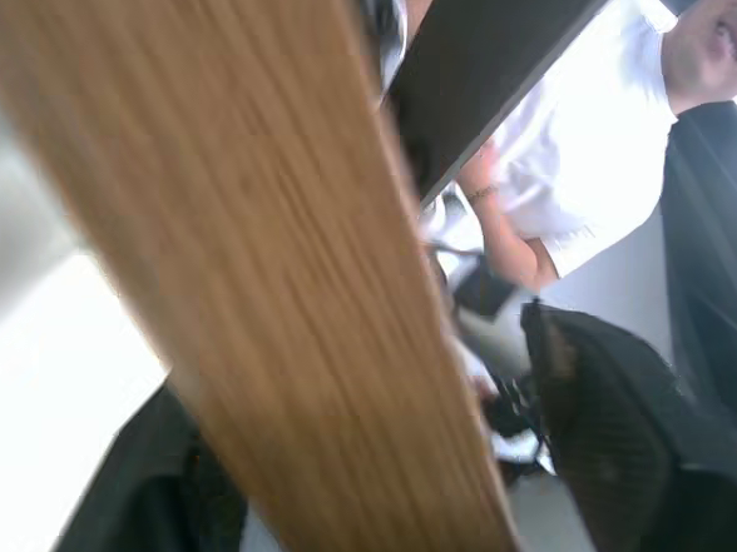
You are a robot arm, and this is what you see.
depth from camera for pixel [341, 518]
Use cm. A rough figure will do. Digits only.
6

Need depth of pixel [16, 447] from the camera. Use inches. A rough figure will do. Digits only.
7

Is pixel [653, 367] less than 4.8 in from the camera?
yes

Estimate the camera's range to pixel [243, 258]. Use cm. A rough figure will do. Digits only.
5

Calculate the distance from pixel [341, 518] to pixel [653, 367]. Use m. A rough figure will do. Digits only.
0.05

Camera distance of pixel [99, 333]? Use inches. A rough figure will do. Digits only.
10

